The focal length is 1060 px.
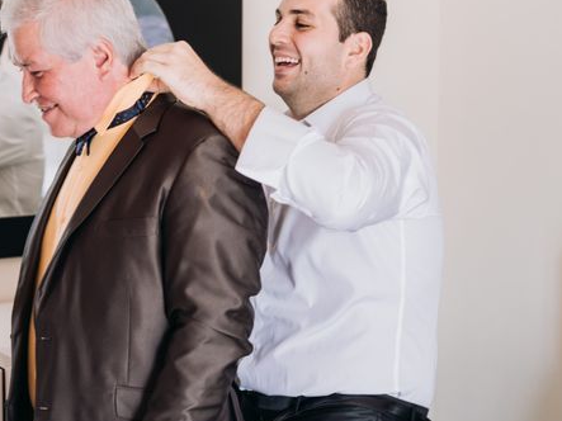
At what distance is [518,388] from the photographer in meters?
3.52

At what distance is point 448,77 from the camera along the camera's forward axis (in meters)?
3.71

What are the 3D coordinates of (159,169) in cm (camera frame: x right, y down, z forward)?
(-19, -7, 168)

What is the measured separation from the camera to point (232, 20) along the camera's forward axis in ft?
10.5

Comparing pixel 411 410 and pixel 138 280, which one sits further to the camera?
pixel 411 410

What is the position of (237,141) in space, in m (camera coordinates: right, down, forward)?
(-0.07, -0.11, 1.71)

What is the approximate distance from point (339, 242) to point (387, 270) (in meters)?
0.11

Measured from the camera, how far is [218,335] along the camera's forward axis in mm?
1651

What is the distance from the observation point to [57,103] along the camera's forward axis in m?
1.81

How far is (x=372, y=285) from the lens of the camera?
2014mm

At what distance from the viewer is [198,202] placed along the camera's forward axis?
1653 millimetres

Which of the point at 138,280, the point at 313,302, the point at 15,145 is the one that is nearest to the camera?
the point at 138,280

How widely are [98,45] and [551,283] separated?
2.03 m

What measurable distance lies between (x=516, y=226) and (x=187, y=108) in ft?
6.29

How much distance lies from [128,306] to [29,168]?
1385 mm

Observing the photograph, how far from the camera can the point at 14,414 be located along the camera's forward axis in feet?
6.17

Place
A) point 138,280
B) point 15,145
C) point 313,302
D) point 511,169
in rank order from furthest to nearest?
point 511,169 > point 15,145 > point 313,302 > point 138,280

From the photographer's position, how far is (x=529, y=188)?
339 centimetres

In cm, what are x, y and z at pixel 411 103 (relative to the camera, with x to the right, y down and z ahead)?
(45, -37, 370)

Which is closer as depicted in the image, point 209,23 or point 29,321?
point 29,321

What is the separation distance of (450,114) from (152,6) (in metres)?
1.19

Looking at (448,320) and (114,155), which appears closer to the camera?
(114,155)

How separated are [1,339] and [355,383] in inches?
37.8
